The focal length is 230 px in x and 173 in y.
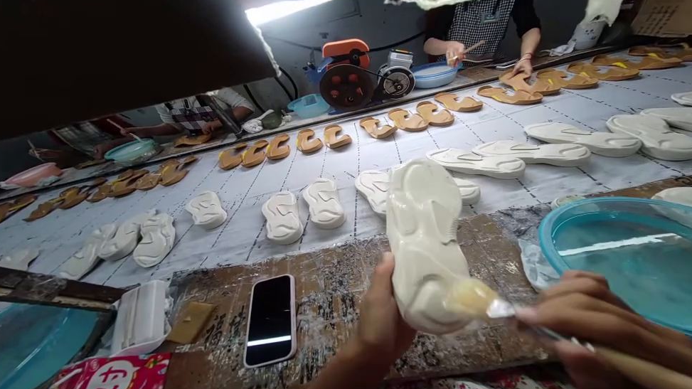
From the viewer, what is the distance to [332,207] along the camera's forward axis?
0.552 m

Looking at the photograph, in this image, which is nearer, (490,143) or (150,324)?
(150,324)

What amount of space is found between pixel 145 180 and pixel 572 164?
5.025 feet

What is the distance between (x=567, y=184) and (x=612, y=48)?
1.057 m

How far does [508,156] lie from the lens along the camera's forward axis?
1.741ft

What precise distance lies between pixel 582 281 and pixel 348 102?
105.3 cm

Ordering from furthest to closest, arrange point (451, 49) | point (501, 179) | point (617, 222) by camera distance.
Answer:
1. point (451, 49)
2. point (501, 179)
3. point (617, 222)

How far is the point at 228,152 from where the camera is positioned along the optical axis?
3.530ft

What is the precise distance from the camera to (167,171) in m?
1.104

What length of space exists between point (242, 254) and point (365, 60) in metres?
0.963

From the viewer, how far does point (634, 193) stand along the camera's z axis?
14.33 inches

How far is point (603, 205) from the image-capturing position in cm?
33.5

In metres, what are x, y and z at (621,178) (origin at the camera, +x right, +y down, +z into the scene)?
(0.574, -0.043, 0.421)

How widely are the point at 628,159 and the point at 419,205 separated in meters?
0.603

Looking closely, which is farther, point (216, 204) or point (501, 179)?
point (216, 204)

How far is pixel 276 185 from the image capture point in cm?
77.8

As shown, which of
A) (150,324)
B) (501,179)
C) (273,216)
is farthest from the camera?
(273,216)

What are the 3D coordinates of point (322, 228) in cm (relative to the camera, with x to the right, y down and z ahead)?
(-5.3, 10.7, 54.4)

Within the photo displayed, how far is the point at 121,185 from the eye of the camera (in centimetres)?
113.5

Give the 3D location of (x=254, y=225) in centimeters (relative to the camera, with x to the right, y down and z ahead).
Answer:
(-24.6, 11.1, 64.3)

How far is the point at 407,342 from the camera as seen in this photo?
7.55 inches

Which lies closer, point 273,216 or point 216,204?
point 273,216

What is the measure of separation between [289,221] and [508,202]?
1.640ft
